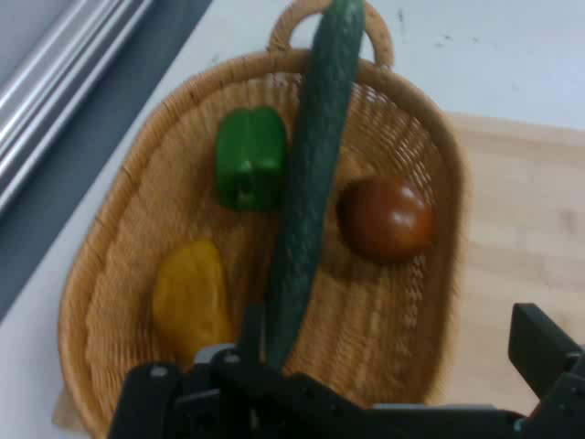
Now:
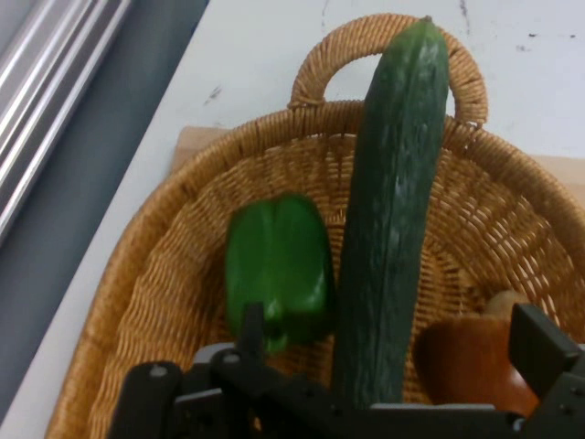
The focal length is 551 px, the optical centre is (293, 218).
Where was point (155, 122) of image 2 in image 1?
[169, 72]
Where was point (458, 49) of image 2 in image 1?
[375, 15]
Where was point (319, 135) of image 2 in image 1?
[285, 73]
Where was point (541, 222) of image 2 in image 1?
[425, 134]
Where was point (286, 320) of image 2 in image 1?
[254, 174]
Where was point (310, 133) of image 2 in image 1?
[279, 70]
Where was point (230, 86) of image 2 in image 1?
[226, 53]
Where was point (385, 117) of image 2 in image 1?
[324, 43]
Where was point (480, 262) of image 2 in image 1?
[389, 168]
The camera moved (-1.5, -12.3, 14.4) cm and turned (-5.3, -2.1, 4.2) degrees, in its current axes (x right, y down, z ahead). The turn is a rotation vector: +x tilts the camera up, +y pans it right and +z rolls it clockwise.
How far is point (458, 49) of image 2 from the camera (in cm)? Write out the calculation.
Match in image 1: (375, 15)
Lens distortion: small
With the camera's turn undone = (375, 15) rotated by (5.3, 2.1, -4.2) degrees = (382, -53)
Parallax in y = -53 − 49 = -102 px
Pixels from centre = -53 − 218 = -271 px
Depth = (focal length × move down − pixels from centre × move ahead) ÷ parallax = (551 × (-12.3) − (-271) × 14.4) ÷ (-102) = (-6777.3 − (-3902.4)) ÷ (-102) = -2874.9 ÷ (-102) = 28.2 cm
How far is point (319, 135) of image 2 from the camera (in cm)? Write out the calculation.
Match in image 1: (285, 73)
Lens distortion: small
With the camera's turn undone = (285, 73) rotated by (5.3, 2.1, -4.2) degrees = (292, 17)
Parallax in y = 17 − 135 = -118 px
Pixels from centre = 17 − 218 = -201 px
Depth = (focal length × move down − pixels from centre × move ahead) ÷ parallax = (551 × (-12.3) − (-201) × 14.4) ÷ (-118) = (-6777.3 − (-2894.4)) ÷ (-118) = -3882.9 ÷ (-118) = 32.9 cm
